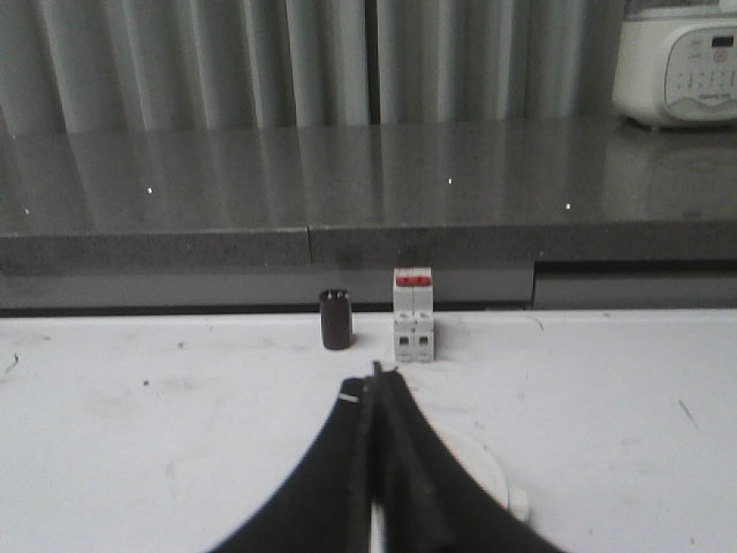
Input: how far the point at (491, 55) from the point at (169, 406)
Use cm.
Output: 91.9
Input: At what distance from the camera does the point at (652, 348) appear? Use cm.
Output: 51.3
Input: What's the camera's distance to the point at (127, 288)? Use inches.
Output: 24.1
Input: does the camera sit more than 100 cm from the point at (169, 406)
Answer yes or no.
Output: No.
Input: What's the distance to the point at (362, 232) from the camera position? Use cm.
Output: 56.4
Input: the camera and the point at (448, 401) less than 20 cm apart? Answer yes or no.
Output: No.
